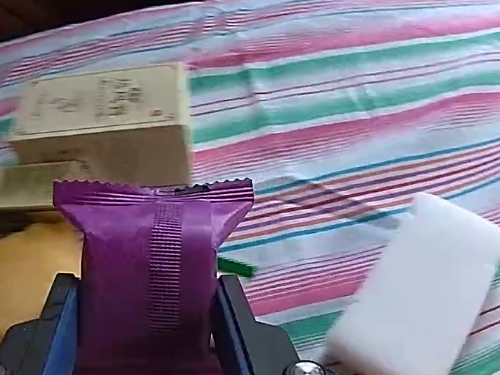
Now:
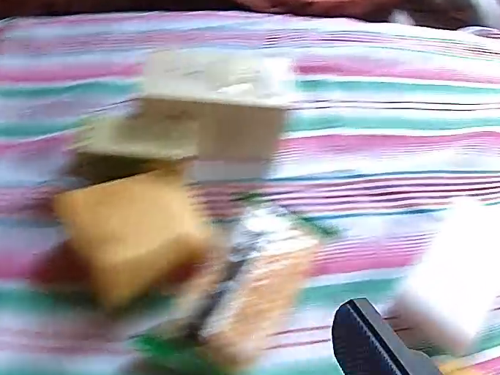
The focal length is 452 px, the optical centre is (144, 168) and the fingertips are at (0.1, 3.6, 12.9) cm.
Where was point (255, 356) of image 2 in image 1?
out of view
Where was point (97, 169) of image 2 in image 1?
out of view
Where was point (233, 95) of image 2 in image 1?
[115, 121]
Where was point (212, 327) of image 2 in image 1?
out of view
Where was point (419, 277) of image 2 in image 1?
[361, 306]
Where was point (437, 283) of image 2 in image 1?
[385, 311]
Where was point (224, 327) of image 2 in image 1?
out of view
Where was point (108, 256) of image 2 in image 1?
out of view
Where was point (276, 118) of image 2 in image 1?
[173, 136]
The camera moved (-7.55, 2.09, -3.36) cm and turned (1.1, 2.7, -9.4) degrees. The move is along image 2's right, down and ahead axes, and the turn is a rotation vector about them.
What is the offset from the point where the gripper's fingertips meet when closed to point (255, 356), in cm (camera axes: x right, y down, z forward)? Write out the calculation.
Match in image 1: out of view, so can't triangulate
Depth by eye ≈ 18.9 cm
Right of the camera ≈ 5.1 cm
Down from the camera ≈ 8.6 cm
Offset = (right, down, depth) - fingertips = (5.1, 8.6, 18.9) - (0.1, 3.6, 12.9) = (5.0, 5.0, 6.0) cm
Would the fingertips close on that exact spot? no
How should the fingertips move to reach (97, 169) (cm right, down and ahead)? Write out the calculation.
Match in image 1: out of view, so can't triangulate
Depth by eye ≈ 27.4 cm
Right of the camera = (x - centre x) * depth / focal length = (97 - 144) * 27.4 / 452 = -2.8 cm
Down from the camera = (y - centre y) * depth / focal length = (169 - 168) * 27.4 / 452 = 0.1 cm
Offset = (right, down, depth) - fingertips = (-2.8, 0.1, 27.4) - (0.1, 3.6, 12.9) = (-2.9, -3.5, 14.5) cm
Would the fingertips close on that exact spot? no
